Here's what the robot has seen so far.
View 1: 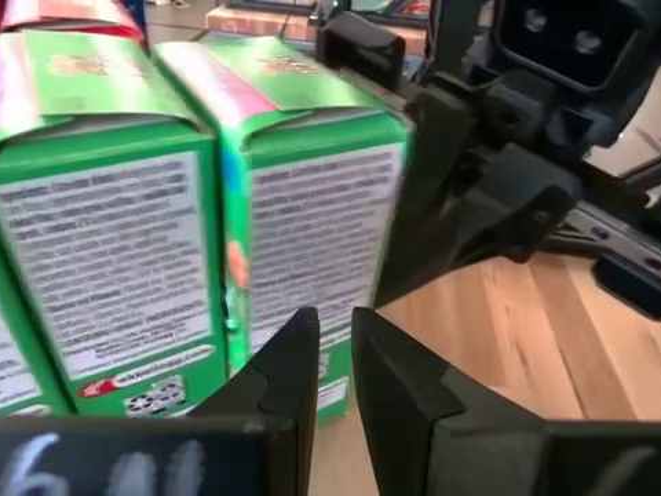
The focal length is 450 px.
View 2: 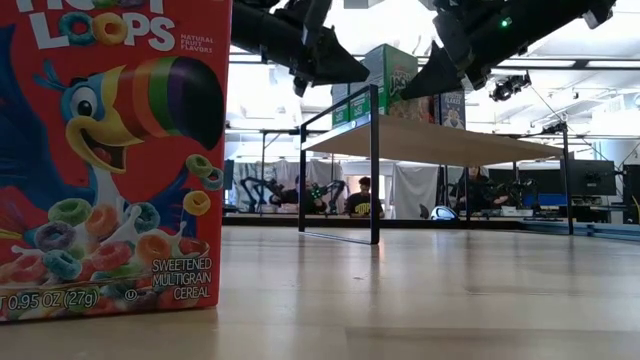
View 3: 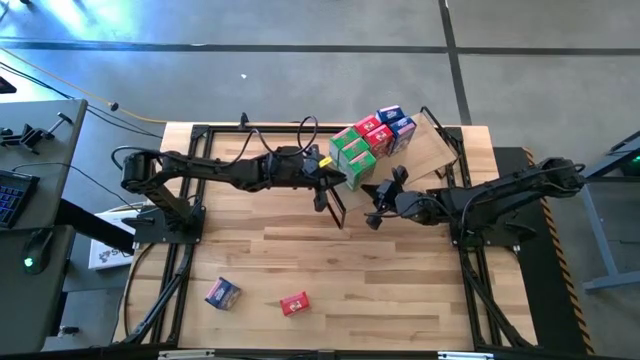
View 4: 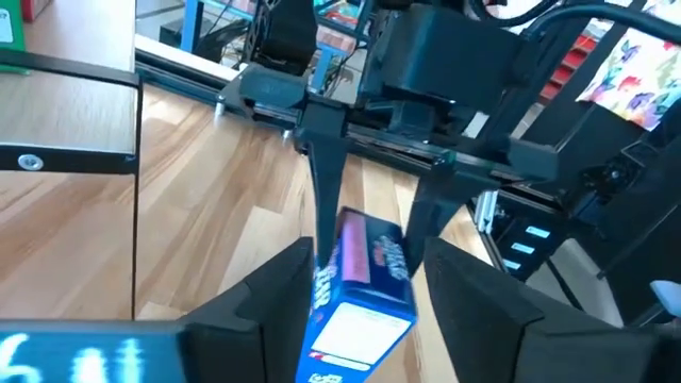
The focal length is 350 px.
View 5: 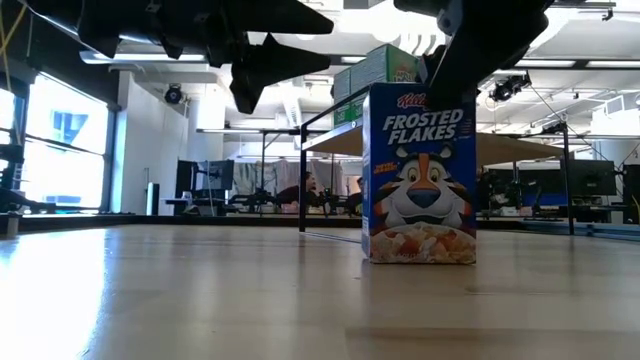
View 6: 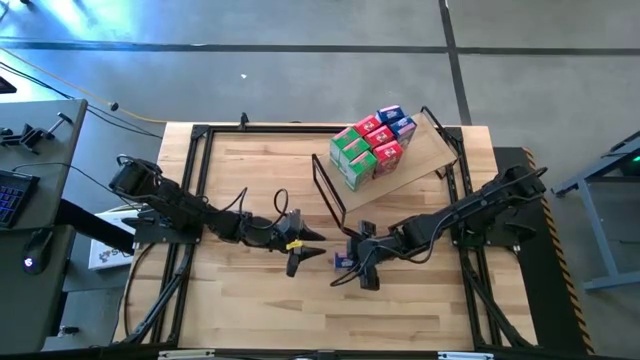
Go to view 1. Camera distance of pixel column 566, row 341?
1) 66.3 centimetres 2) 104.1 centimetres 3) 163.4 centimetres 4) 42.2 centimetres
4
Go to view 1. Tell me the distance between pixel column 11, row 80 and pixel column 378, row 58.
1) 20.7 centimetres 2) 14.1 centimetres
2
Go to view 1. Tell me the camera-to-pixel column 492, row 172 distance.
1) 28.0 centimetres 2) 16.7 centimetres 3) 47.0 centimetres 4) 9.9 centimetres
2
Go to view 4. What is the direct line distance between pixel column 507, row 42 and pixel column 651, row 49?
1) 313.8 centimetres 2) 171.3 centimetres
1
